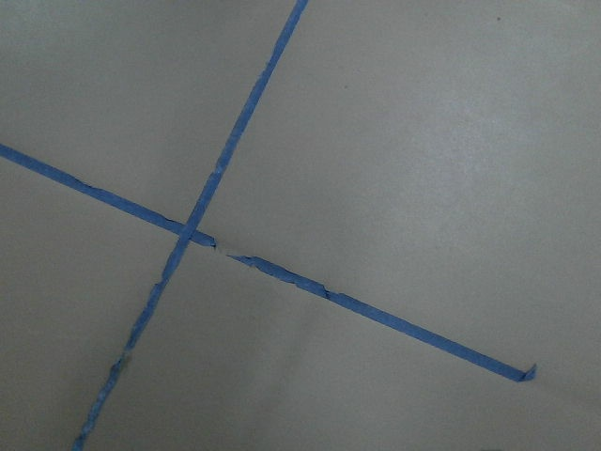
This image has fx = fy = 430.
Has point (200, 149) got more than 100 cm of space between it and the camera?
No
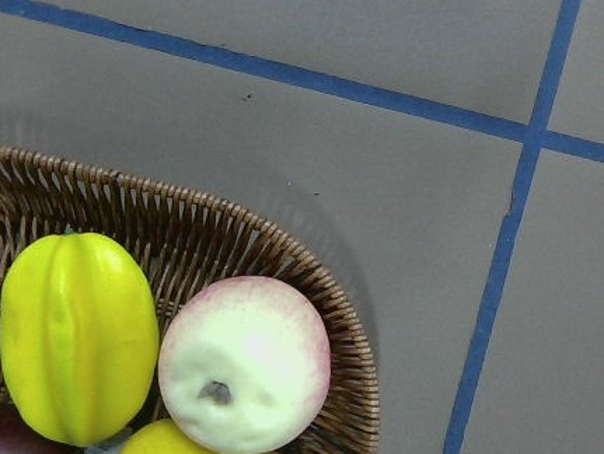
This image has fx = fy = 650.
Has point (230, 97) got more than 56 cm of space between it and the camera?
No
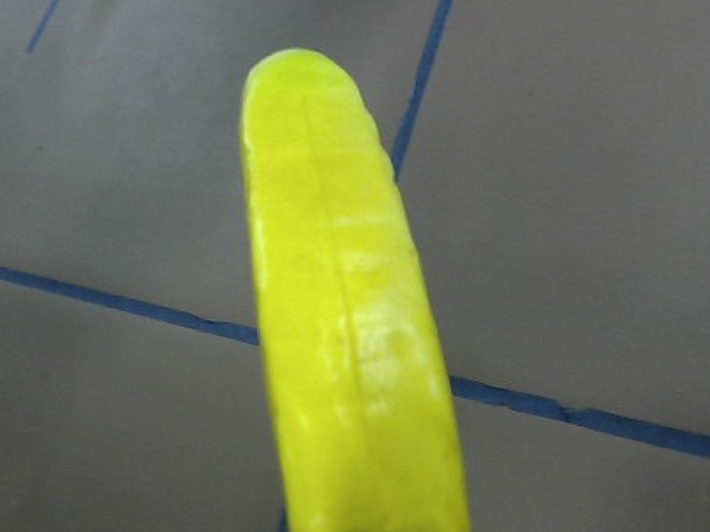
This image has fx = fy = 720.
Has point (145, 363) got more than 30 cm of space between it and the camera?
Yes
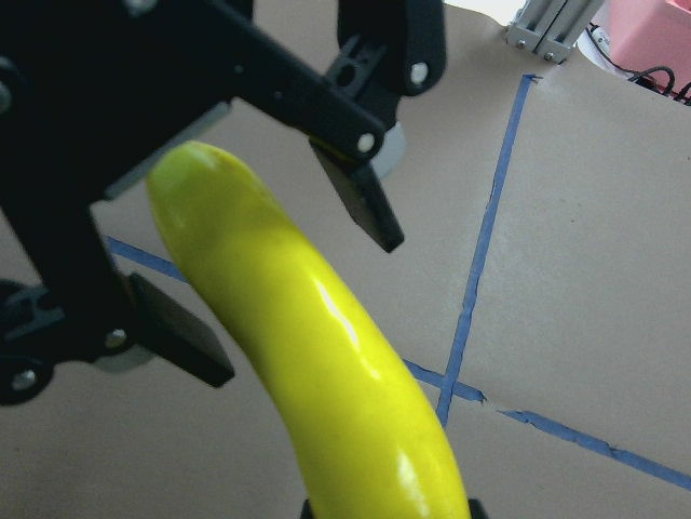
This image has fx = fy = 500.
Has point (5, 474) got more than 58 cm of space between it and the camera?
No
